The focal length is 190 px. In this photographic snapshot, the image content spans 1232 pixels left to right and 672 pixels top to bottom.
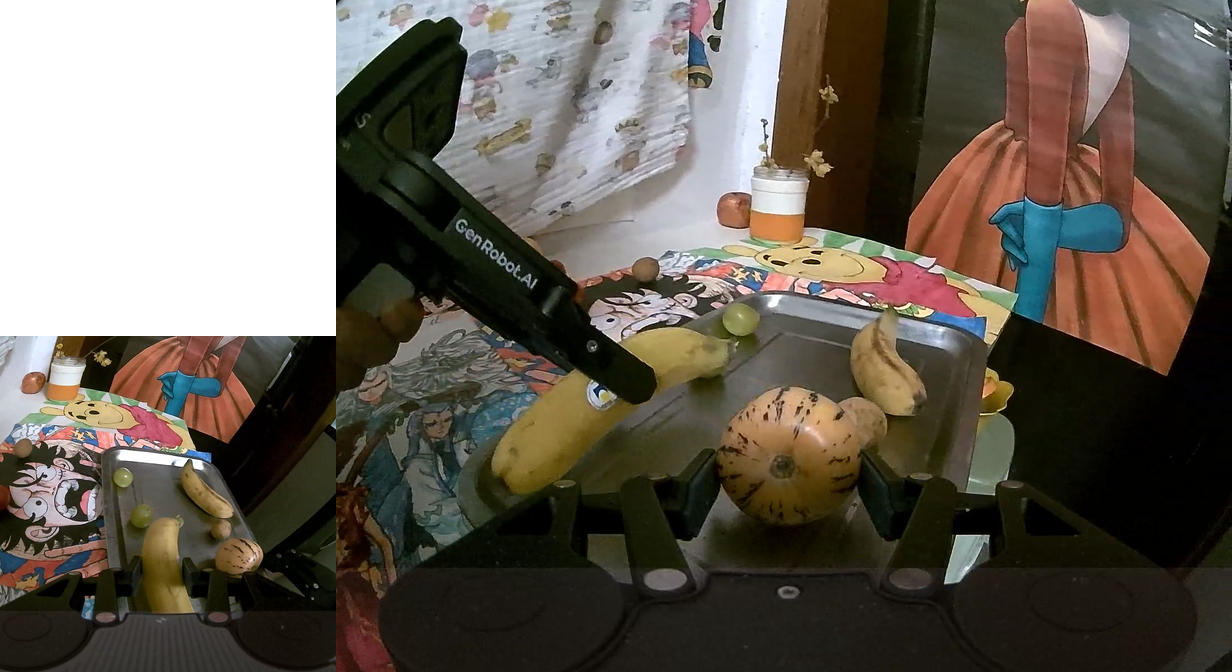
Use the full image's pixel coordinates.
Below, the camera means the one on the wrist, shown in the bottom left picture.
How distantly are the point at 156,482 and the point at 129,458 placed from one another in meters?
0.059

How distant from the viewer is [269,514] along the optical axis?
76.4 centimetres

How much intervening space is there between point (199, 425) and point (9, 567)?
852mm

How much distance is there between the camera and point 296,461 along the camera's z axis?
2.142ft

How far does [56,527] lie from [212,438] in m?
0.844

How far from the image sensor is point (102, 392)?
0.446m

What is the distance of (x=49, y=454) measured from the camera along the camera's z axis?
0.783ft

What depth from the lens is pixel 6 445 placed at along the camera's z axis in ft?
0.683

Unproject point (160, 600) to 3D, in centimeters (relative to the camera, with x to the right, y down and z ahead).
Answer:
(-0.5, 7.0, 12.8)

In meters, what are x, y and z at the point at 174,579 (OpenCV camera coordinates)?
(0.005, 0.057, 0.137)

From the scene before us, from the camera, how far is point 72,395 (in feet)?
1.210

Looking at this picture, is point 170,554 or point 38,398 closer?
point 170,554

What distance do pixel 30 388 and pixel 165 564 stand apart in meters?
0.516

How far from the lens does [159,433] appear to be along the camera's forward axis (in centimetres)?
41.3

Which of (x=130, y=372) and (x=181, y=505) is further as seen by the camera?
(x=130, y=372)

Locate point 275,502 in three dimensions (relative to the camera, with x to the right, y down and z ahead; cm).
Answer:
(46.7, -1.3, 74.3)

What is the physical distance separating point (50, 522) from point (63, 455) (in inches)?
4.85

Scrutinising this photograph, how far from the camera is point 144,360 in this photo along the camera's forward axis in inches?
22.30

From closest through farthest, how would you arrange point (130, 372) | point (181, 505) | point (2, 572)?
point (2, 572) → point (181, 505) → point (130, 372)

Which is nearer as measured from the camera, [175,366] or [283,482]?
[175,366]

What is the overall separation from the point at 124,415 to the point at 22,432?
0.793 ft

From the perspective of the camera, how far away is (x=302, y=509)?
611 millimetres

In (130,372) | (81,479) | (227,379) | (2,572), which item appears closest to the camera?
(2,572)
